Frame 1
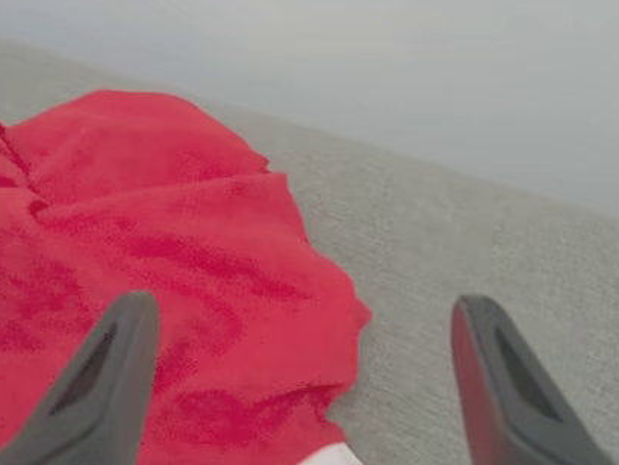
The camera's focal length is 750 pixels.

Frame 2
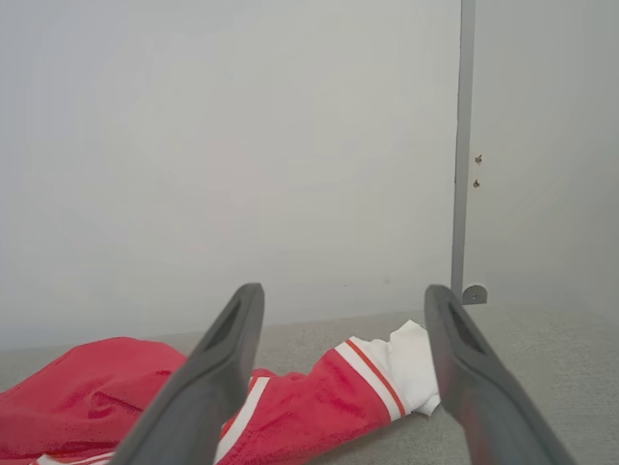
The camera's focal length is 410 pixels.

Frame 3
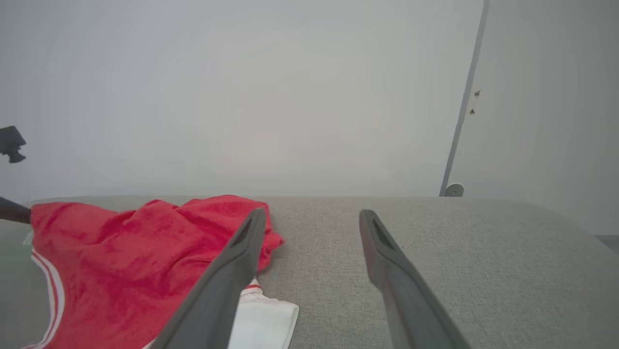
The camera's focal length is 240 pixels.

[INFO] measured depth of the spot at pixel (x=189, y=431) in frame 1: 0.241m
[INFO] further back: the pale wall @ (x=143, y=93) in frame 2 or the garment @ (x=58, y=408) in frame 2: the pale wall
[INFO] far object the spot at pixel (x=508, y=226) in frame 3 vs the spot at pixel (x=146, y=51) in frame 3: the spot at pixel (x=146, y=51) in frame 3
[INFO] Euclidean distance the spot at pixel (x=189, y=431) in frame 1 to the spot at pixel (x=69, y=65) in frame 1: 0.284m
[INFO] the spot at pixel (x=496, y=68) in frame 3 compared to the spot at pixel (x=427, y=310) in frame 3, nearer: the spot at pixel (x=427, y=310) in frame 3
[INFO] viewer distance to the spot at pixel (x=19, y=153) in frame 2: 0.534m
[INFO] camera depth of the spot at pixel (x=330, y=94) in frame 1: 0.595m
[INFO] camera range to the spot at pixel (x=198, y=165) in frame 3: 0.584m
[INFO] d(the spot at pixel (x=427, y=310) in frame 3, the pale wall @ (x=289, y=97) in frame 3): 0.466m
